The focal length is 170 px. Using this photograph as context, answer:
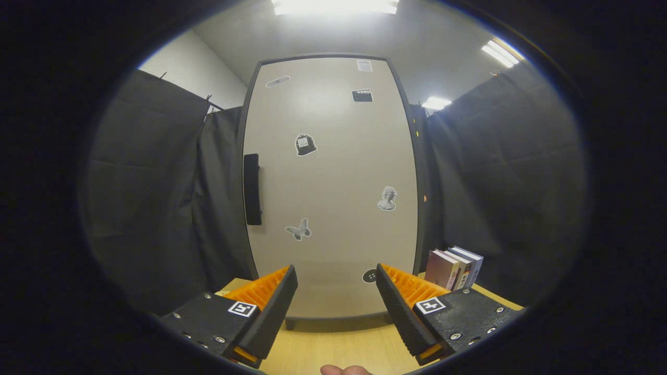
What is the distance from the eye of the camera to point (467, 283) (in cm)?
35.1

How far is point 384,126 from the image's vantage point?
0.308 m

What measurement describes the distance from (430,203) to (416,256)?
3.085 feet

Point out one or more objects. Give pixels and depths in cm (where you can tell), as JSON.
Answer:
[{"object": "tall beige cabinet door", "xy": [333, 187], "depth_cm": 31.0}, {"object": "wooden tabletop", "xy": [333, 348]}]

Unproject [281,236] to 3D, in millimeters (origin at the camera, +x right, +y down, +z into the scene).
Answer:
(-109, 92, 307)

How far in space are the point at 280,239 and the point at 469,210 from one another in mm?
1017

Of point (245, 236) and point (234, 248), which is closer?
point (245, 236)

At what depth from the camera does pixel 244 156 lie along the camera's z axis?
0.270 meters

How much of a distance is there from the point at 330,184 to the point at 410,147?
0.181 metres

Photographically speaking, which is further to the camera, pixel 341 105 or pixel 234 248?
pixel 234 248

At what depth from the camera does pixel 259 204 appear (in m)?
0.275

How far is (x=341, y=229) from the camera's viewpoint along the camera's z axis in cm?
31.4

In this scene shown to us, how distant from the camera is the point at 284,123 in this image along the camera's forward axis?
302 millimetres

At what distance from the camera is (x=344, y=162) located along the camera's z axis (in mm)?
309

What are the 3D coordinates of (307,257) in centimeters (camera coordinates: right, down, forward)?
(-6.1, 14.1, 31.2)

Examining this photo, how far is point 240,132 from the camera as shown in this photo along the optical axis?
29.6 cm

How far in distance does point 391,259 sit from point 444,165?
3.196ft

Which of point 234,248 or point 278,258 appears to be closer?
point 278,258
